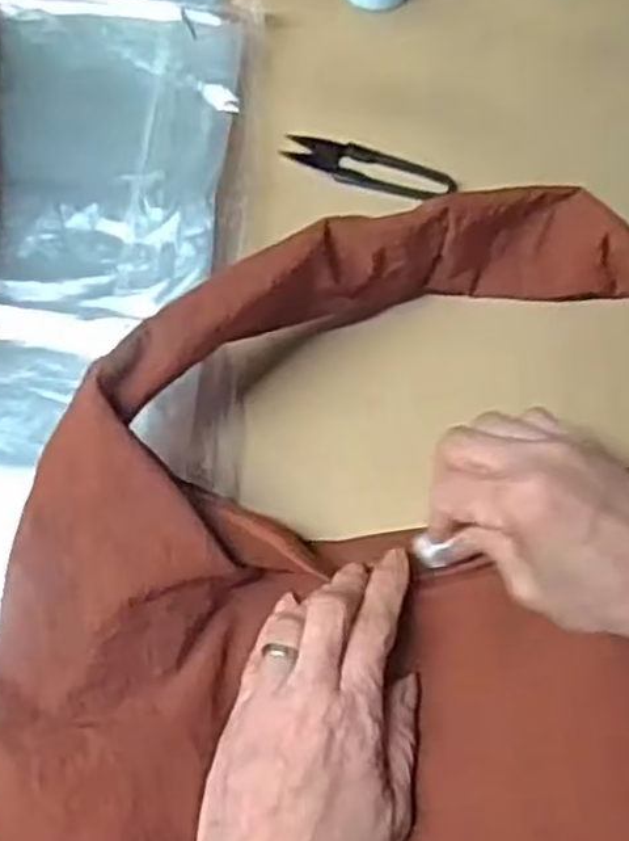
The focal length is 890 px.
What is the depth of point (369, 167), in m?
0.50
